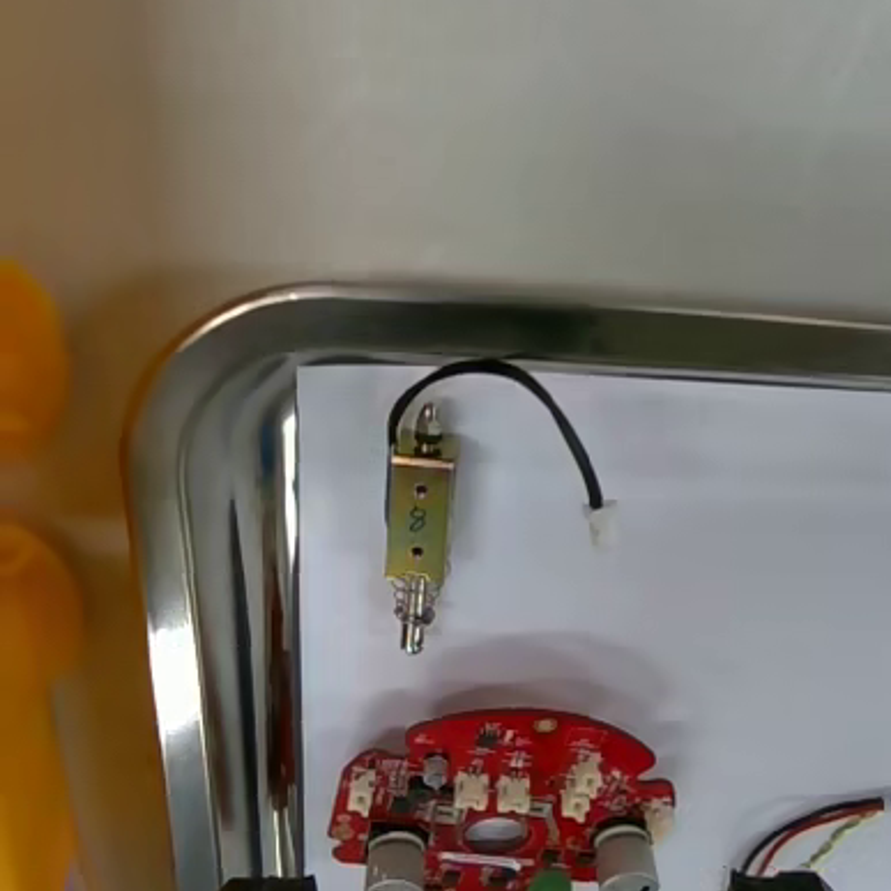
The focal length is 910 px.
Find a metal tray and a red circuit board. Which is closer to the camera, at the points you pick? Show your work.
Metal tray: at (212, 445), depth ≈ 17.3 cm
Red circuit board: at (484, 804), depth ≈ 23.2 cm
Compare the depths: 17.3 < 23.2
Closer: metal tray
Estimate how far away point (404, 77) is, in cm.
16.9
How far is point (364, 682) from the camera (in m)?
0.23
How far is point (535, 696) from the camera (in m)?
0.24
